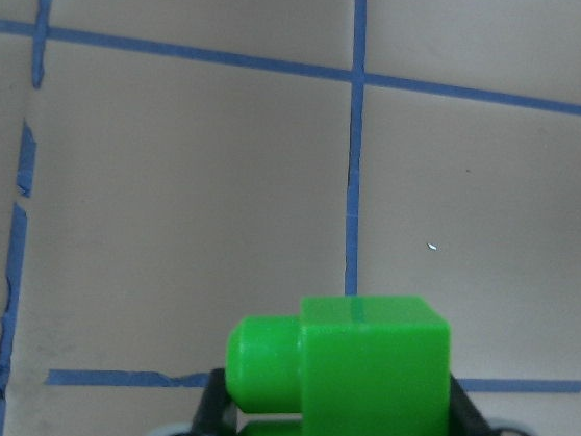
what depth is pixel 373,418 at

12.2 centimetres

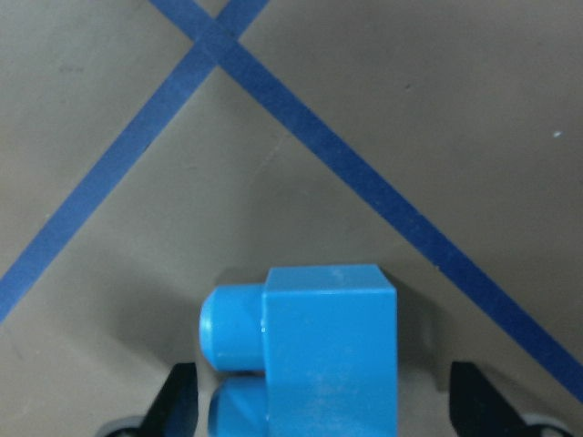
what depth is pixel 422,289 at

15.1 centimetres

